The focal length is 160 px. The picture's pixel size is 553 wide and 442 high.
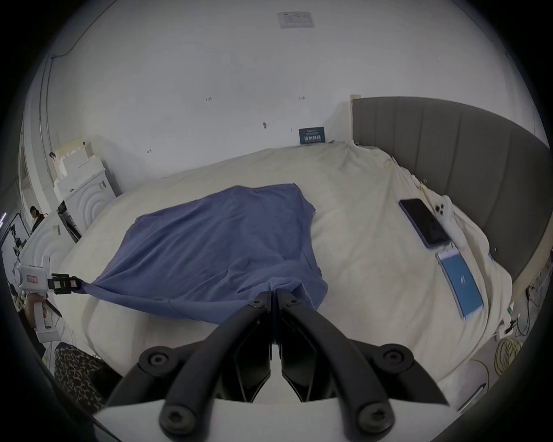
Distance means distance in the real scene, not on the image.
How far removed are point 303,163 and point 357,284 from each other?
0.568 meters

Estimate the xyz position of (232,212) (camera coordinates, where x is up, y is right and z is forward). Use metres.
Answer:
(0.022, -0.112, 0.405)

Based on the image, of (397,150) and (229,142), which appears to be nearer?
(397,150)

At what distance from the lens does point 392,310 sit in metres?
0.181

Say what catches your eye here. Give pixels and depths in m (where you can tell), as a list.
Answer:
- shirt (215, 235): 0.348 m
- grey padded headboard (449, 154)

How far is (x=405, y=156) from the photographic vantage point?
1.498ft

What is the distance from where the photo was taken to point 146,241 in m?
0.344

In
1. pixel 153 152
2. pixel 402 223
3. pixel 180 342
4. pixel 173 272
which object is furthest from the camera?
pixel 153 152

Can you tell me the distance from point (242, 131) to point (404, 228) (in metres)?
1.084

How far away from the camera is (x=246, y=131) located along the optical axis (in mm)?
1002

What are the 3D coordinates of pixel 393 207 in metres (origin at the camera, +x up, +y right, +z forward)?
(0.035, 0.296, 0.347)

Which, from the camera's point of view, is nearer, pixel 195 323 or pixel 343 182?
pixel 195 323

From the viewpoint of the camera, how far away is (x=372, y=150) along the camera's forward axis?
2.009 feet

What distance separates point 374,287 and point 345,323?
77 mm

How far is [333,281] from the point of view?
248 mm

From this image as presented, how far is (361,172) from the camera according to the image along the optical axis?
512mm

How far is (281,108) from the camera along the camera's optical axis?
0.914 metres

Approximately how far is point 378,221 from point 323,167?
0.347 meters
